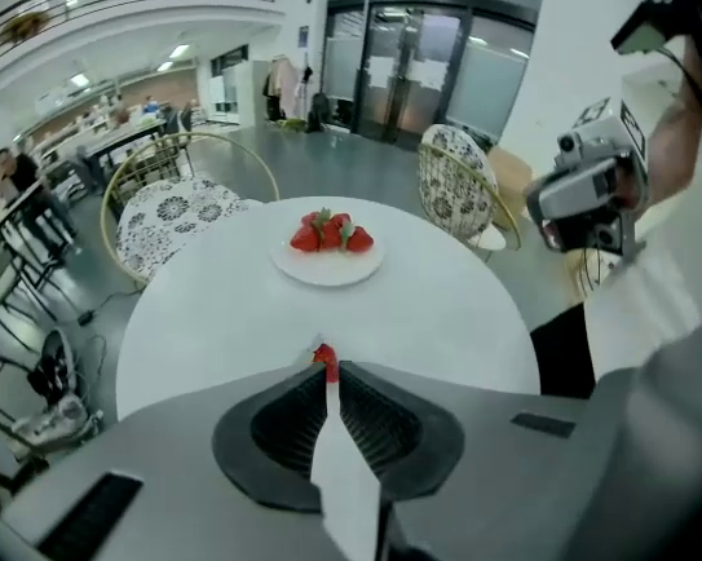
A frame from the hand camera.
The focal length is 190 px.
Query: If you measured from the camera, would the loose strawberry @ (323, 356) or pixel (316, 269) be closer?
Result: The loose strawberry @ (323, 356).
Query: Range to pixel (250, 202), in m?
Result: 0.598m.
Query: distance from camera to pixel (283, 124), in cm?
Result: 307.8cm.
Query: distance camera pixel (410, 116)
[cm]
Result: 261.2cm.
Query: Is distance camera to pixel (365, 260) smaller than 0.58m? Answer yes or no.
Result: Yes.
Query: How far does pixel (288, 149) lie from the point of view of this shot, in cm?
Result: 252.7cm.
